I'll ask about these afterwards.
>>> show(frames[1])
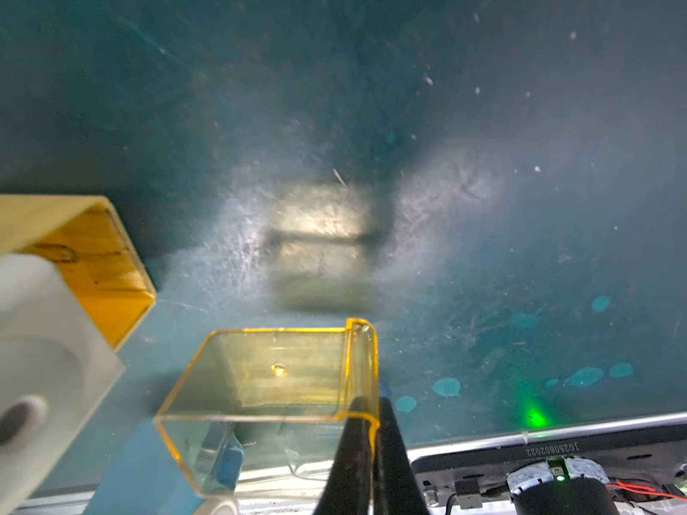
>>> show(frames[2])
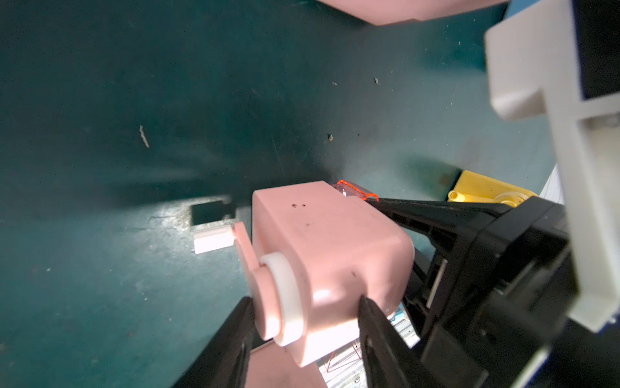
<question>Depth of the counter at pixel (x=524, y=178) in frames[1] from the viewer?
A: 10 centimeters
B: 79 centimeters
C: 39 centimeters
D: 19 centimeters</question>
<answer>A</answer>
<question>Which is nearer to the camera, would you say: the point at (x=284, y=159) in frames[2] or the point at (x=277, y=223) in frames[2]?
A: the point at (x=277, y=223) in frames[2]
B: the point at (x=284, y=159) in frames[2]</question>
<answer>A</answer>
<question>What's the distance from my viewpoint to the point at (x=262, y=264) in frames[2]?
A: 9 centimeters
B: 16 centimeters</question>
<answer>A</answer>
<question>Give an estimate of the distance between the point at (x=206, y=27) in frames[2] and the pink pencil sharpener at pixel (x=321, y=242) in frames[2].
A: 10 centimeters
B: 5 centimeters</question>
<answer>A</answer>
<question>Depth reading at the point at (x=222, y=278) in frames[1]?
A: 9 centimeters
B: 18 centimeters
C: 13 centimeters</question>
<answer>C</answer>
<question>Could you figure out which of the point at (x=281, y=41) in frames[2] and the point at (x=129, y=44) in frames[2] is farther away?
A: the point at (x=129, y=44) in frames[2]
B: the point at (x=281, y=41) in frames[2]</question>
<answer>B</answer>
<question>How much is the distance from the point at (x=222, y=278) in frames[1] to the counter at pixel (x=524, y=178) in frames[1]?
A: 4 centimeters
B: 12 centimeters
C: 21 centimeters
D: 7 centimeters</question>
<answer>B</answer>
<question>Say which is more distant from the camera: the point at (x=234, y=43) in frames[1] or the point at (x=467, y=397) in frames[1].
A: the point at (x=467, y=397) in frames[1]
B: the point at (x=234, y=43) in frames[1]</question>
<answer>A</answer>
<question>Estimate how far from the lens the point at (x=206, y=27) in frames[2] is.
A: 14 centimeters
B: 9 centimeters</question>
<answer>B</answer>
